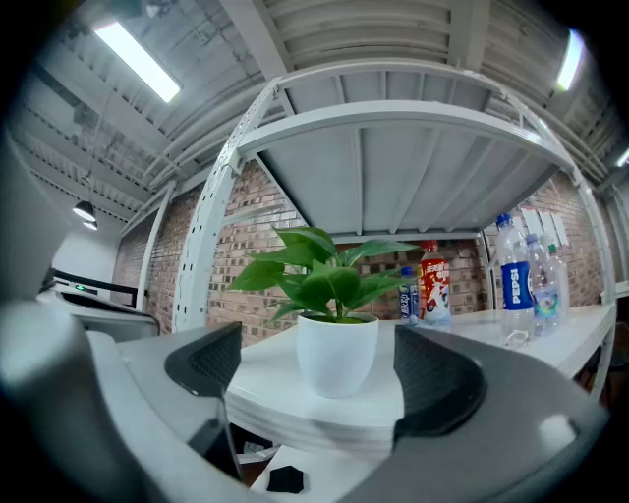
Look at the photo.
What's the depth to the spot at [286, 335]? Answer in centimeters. 44.5 cm
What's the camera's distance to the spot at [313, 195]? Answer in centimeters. 44.6 cm
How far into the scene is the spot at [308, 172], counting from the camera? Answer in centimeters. 35.5 cm
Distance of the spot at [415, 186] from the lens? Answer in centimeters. 35.4 cm
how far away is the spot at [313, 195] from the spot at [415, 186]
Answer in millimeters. 304 mm
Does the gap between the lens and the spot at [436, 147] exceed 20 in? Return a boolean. False
